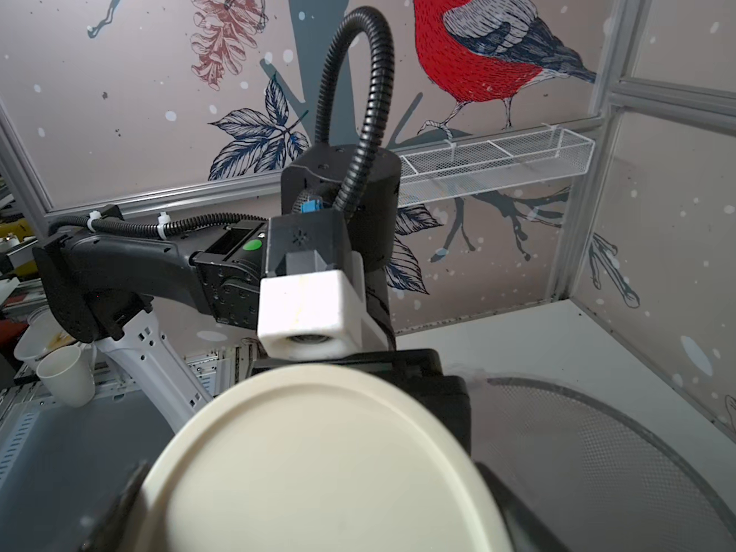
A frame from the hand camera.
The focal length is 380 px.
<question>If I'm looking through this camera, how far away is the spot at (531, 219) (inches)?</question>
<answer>34.8 inches</answer>
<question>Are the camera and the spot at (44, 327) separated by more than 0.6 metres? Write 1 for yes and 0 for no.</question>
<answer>1</answer>
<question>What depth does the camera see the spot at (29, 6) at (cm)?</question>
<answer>44.4 centimetres</answer>
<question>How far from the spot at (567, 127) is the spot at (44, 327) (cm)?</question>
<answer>121.6 centimetres</answer>
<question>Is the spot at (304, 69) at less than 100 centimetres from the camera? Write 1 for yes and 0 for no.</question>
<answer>1</answer>
